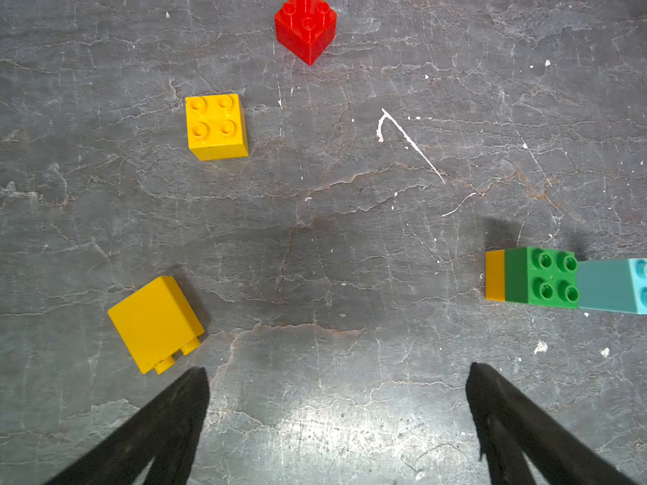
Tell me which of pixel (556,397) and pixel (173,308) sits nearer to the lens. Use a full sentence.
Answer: Between pixel (556,397) and pixel (173,308), the one that comes first in depth is pixel (173,308).
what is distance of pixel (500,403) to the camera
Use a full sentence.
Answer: The camera depth at pixel (500,403) is 8 cm.
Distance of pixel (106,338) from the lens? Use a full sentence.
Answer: The z-distance from the camera to pixel (106,338) is 17 cm.
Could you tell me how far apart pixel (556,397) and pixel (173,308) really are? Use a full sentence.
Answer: The distance from pixel (556,397) to pixel (173,308) is 25 cm.
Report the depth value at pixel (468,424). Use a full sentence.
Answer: From the viewpoint of this photo, pixel (468,424) is 18 cm away.
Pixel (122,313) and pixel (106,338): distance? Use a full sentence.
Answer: A string stretched from pixel (122,313) to pixel (106,338) would measure 3 cm.
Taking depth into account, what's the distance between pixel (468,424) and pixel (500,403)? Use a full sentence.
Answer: Going straight from pixel (468,424) to pixel (500,403) covers 13 cm.
